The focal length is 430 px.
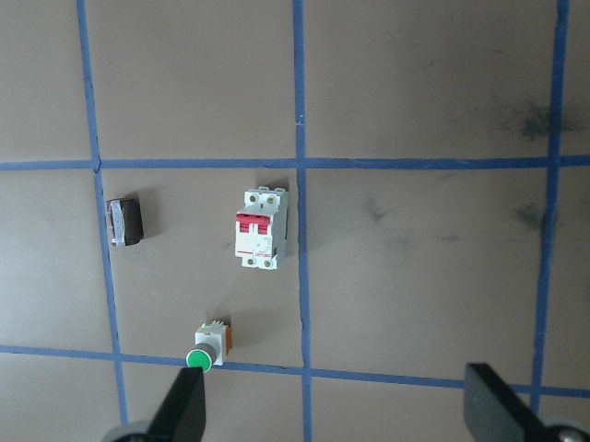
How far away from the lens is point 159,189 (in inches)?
18.87

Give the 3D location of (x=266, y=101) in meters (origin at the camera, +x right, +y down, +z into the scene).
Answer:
(-0.033, -0.123, 0.442)

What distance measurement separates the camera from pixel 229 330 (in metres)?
0.488

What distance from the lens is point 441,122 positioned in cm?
41.6

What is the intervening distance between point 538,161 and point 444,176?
8.7 centimetres

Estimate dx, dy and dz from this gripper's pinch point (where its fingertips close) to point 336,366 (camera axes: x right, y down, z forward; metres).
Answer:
(0.030, 0.106, 0.321)

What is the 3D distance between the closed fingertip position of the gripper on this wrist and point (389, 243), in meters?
0.299

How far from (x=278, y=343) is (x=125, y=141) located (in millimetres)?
287

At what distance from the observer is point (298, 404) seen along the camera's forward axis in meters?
0.498

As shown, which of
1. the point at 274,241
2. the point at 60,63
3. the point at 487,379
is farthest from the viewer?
the point at 60,63

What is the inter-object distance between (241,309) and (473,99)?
1.081 ft

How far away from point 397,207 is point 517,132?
0.132 meters

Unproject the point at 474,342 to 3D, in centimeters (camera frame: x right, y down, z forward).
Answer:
(18.4, 12.8, 44.8)

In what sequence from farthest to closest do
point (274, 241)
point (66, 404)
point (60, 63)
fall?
point (66, 404) → point (60, 63) → point (274, 241)

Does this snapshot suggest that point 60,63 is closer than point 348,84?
No

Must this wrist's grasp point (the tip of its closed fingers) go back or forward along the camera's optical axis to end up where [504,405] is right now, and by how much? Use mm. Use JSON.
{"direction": "back", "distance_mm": 43}

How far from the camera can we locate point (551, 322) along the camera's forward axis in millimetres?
430

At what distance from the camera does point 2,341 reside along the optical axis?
0.557m

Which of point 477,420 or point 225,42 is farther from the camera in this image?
point 225,42

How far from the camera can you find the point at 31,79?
1.586 feet

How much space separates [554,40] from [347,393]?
1.361 feet

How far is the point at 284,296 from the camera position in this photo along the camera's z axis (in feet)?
1.564

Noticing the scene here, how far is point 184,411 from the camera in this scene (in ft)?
0.396

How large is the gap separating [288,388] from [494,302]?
0.248 metres

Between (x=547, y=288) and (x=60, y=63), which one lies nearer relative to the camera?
(x=547, y=288)

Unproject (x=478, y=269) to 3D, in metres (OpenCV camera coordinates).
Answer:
(0.183, 0.050, 0.434)

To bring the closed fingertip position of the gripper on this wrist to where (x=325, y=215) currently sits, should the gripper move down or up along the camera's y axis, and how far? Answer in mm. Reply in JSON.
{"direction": "up", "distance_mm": 64}
